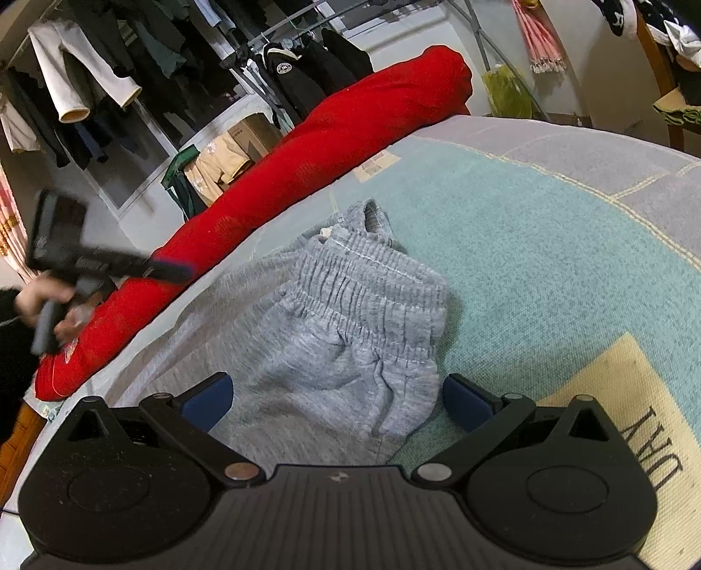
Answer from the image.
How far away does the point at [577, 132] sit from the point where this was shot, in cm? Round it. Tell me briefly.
I'd estimate 24 centimeters.
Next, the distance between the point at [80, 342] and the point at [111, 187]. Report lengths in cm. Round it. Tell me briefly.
My estimate is 216 centimeters.
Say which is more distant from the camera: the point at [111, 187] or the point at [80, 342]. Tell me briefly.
The point at [111, 187] is farther.
